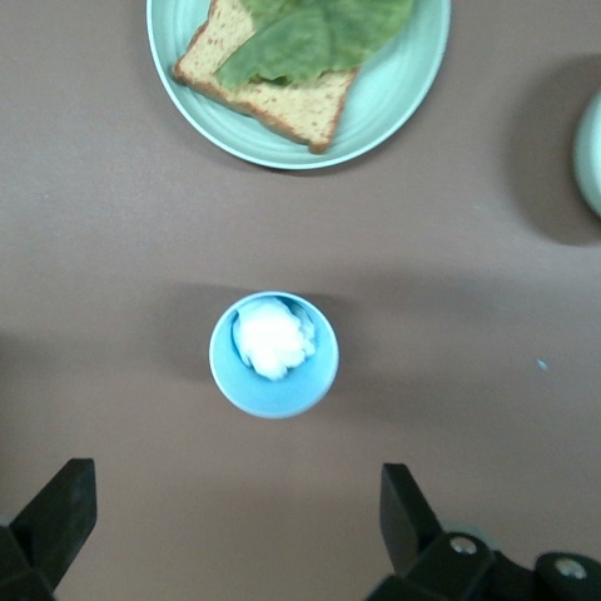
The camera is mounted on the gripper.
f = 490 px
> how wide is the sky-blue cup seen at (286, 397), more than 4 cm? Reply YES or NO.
YES
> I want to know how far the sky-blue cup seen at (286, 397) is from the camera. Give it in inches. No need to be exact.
13 in
